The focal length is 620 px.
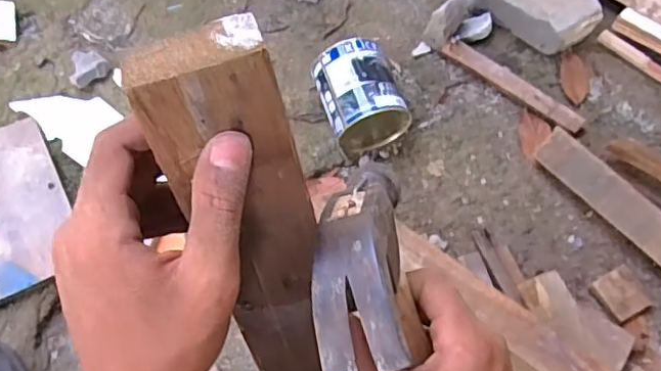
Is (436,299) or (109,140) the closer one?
(109,140)

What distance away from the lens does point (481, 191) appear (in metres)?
0.910

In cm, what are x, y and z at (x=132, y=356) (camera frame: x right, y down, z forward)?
(-7.9, 6.8, 24.4)

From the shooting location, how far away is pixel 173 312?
0.243m

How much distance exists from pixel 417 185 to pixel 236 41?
695 mm

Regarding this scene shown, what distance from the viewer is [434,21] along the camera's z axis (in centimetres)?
95.7

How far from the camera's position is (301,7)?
3.430 feet

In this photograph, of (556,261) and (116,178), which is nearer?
(116,178)

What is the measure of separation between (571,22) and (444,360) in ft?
2.574

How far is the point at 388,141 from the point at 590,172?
281 millimetres

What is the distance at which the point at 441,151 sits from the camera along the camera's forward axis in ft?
3.069

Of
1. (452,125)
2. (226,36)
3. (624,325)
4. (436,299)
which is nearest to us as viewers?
(226,36)

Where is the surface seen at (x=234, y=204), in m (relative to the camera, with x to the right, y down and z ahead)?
(-0.039, 0.008, 0.248)

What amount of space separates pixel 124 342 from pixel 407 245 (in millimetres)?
578

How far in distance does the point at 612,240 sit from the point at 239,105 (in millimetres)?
777

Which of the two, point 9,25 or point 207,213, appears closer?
point 207,213

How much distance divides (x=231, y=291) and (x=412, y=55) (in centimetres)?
81.9

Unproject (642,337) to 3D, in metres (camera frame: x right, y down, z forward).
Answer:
(0.393, 0.193, 0.814)

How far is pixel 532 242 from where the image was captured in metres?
0.881

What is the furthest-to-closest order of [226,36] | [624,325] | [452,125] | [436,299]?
1. [452,125]
2. [624,325]
3. [436,299]
4. [226,36]

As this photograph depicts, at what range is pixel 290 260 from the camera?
31.1 cm

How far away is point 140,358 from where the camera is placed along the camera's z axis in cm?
24.4

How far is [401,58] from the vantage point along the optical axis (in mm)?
1005
